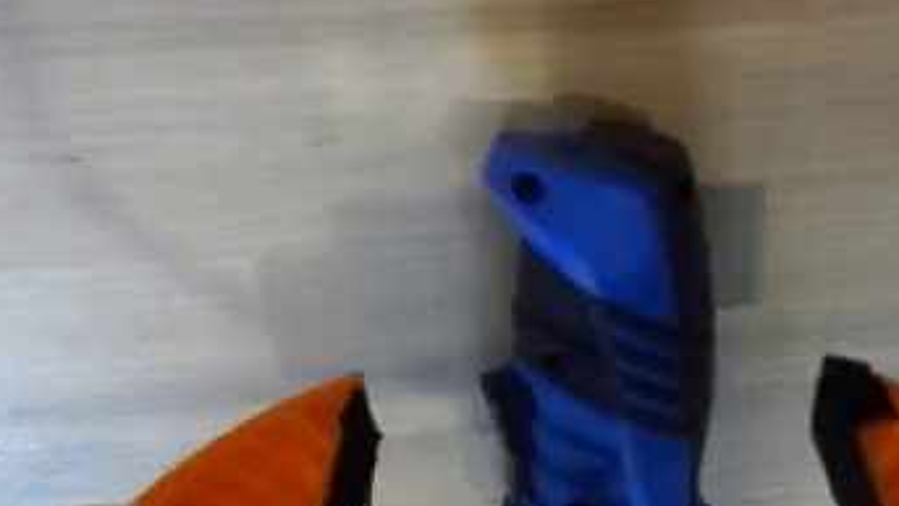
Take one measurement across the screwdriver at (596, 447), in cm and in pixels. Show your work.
Real span ≈ 4.8 cm
Edges: (503, 447), (702, 449)
Span in pixels = √((702 - 503)² + (449 - 447)²) = 199 px
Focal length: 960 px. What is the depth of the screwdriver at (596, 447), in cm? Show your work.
Depth = focal length × real span / span in pixels = 960 × 4.8 / 199 = 23.2 cm
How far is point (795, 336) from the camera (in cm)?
25.9
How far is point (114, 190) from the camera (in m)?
0.219
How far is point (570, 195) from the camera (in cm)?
20.0
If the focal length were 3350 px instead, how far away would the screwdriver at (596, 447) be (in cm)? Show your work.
Depth = focal length × real span / span in pixels = 3350 × 4.8 / 199 = 80.8 cm
